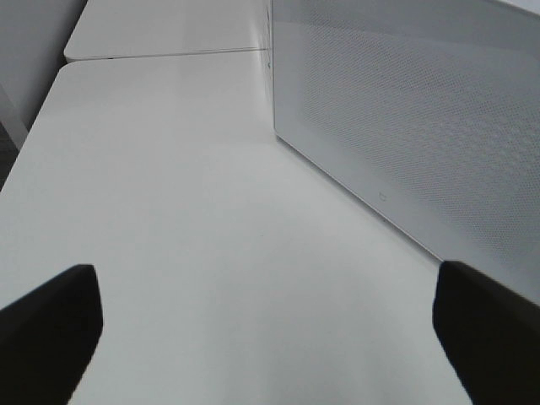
Give me the range from the camera to the microwave door at pixel x=405, y=110. In cm, please. Reply in plain English.
Answer:
Somewhere near 34.2 centimeters.
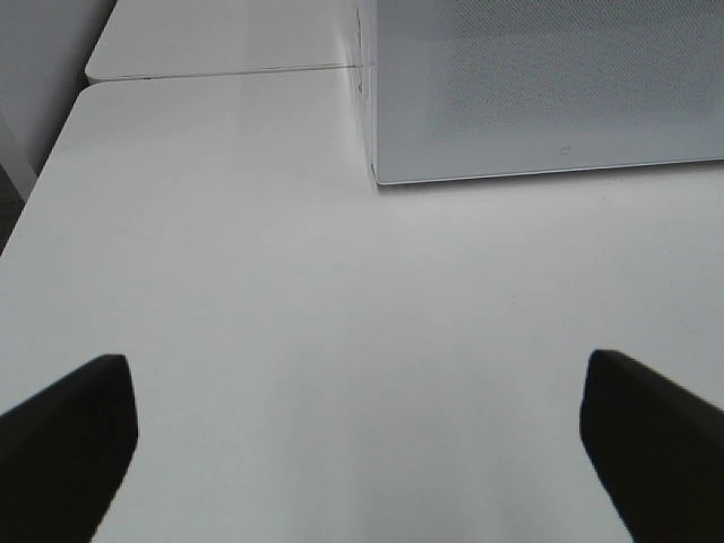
Give me the range from the camera to the microwave at pixel x=543, y=91. In cm, please. Reply in plain English.
Answer:
Somewhere near 46.5 centimeters.
